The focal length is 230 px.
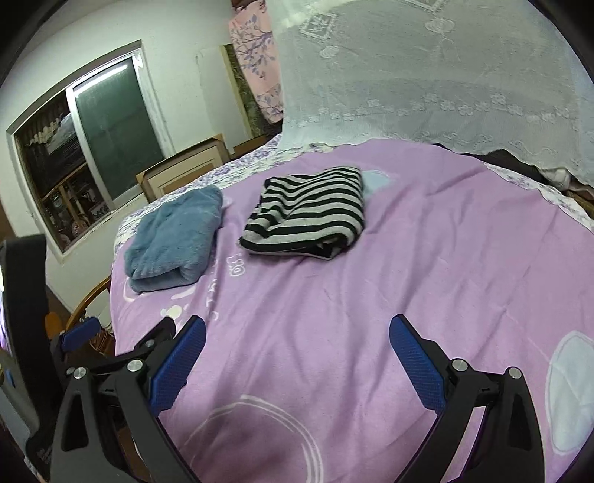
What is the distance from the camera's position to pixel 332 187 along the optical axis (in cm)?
38.7

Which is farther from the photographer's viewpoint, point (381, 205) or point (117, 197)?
point (117, 197)

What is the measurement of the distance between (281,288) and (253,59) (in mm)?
1577

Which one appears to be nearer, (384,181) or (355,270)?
(355,270)

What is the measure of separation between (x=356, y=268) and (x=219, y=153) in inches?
59.05

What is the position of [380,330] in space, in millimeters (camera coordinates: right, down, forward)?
(89, 85, 230)

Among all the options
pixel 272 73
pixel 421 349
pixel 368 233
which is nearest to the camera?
pixel 421 349

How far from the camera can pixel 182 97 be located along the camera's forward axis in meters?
1.154

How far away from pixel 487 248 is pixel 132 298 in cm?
63.8

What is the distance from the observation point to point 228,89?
129.8 cm

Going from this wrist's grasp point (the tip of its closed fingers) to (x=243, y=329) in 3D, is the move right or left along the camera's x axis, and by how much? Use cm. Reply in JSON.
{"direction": "left", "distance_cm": 7.0}

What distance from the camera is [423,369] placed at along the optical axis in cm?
7.6

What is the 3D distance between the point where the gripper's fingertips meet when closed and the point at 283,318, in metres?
0.142

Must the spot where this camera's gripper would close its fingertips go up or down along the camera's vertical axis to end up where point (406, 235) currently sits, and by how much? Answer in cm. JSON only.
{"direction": "up", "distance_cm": 6.3}

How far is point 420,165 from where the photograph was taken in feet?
1.608

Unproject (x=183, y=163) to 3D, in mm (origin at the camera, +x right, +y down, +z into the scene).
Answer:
(-789, -612, 1334)

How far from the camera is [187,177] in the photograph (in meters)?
1.390

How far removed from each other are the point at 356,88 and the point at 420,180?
0.512 metres

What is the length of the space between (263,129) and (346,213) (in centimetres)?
152.1

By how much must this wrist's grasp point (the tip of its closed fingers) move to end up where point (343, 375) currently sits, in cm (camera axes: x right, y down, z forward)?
(4.2, 8.3, 6.9)

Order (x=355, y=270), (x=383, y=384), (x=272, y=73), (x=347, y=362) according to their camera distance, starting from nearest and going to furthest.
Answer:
(x=383, y=384) → (x=347, y=362) → (x=355, y=270) → (x=272, y=73)

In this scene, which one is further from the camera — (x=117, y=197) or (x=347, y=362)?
(x=117, y=197)

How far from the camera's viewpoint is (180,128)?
1.268m

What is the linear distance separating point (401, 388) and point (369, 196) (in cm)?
35.8

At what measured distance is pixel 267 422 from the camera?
0.172 metres

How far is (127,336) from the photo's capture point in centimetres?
28.9

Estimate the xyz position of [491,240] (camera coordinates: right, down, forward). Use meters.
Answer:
(0.312, -0.021, 0.273)
